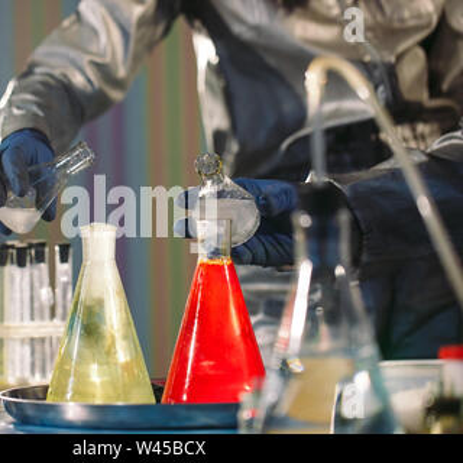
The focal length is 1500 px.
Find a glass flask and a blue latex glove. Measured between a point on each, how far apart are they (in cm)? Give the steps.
Glass flask: pixel (323, 337), depth ≈ 111.2 cm
Blue latex glove: pixel (269, 227), depth ≈ 153.2 cm
Gap across the image ≈ 8.3 cm
Depth gap = 153.2 - 111.2 = 42.0 cm
Distance = √(gap across the image² + depth gap²) = √(8.3² + 42.0²) = 42.8 cm
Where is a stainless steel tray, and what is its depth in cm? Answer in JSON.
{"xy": [116, 413], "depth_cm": 123.9}
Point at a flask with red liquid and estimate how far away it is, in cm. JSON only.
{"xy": [214, 330], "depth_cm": 129.7}
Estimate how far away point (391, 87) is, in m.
2.230
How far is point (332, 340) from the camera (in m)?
1.111
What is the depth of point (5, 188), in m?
1.549
